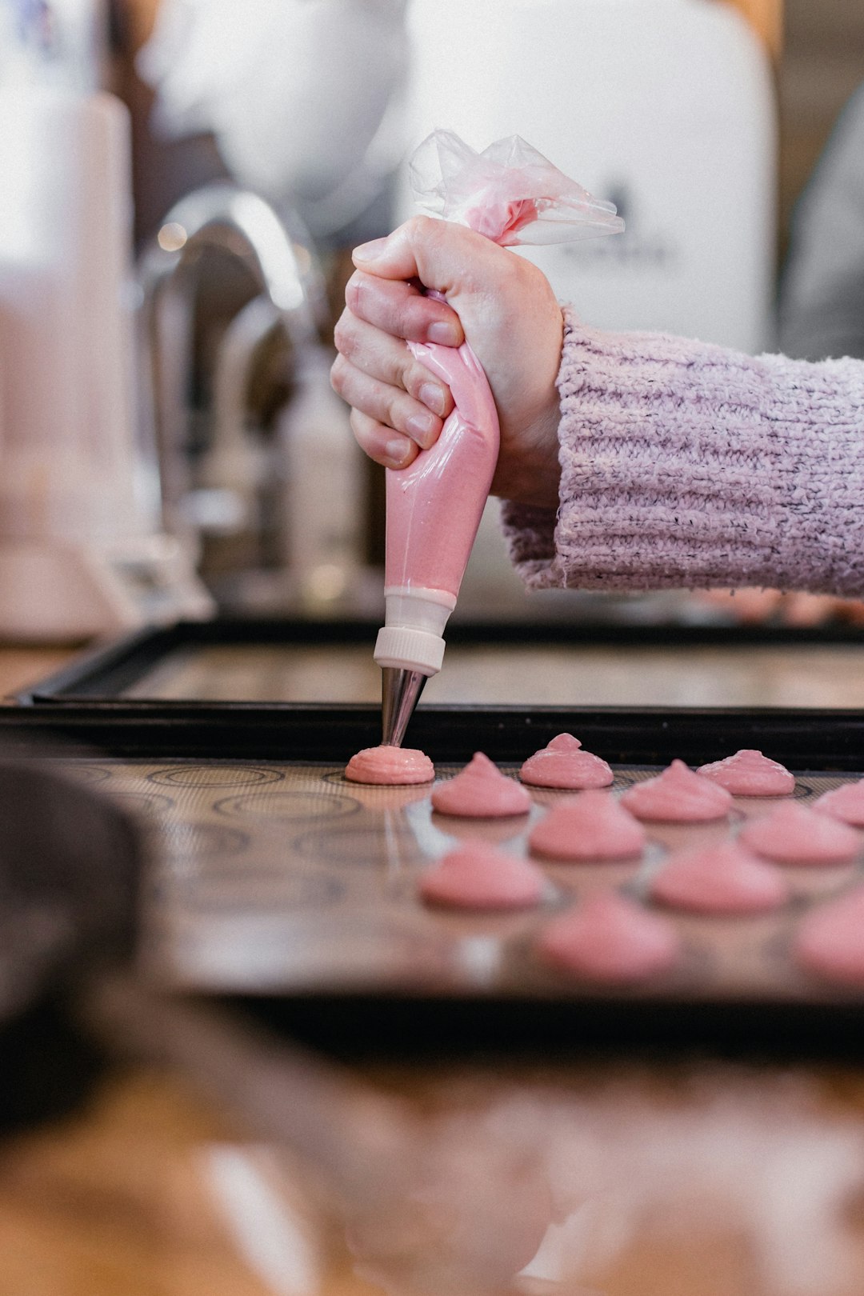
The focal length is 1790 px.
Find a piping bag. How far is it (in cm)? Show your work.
Position in the image: (473, 426)
Edge pixels: (390, 743), (514, 136)
Apparent size = √((514 - 390)² + (743 - 136)²) = 620 px
Actual size ≈ 30.0 cm
Distance from the camera = focal length · actual size / apparent size = 1790 · 30.0 / 620 = 86.6 cm
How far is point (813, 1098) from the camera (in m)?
0.589
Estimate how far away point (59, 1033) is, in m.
0.560
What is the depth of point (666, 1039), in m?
0.593
